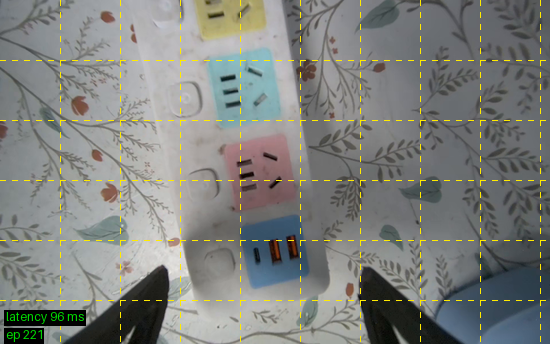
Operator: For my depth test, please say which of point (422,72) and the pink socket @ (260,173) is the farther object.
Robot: Point (422,72).
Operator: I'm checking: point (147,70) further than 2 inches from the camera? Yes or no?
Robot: yes
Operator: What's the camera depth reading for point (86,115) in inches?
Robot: 4.9 inches from the camera.
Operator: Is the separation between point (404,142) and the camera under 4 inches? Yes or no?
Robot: no
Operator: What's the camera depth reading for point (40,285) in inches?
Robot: About 5.2 inches from the camera.
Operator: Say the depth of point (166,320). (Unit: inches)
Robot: I'd say 5.4 inches.
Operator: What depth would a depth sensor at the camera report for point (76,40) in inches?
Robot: That's 4.8 inches.
